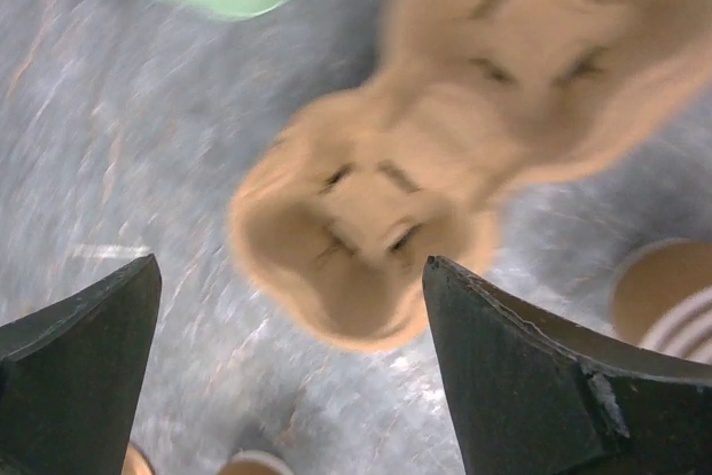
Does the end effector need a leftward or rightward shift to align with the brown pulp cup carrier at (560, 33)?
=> Right.
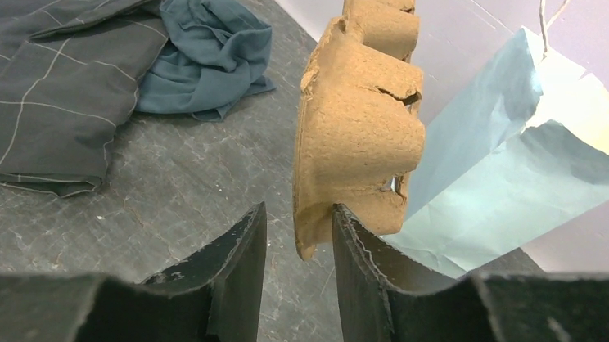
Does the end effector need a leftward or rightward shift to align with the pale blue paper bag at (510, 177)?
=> Right.
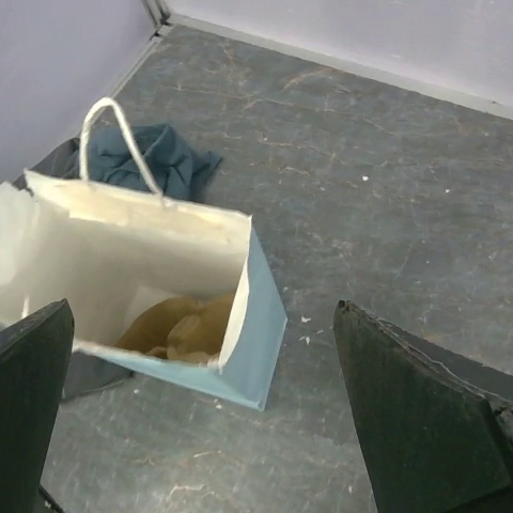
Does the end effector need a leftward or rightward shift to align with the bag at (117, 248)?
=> Left.
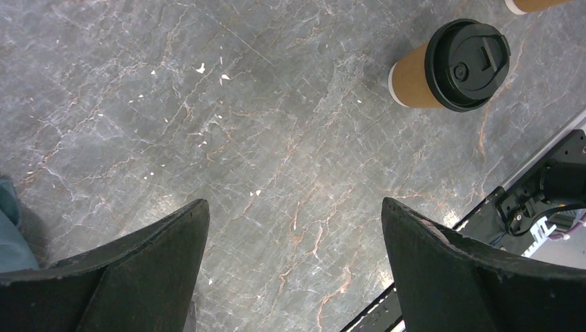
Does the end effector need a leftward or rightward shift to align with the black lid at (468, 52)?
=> Right.
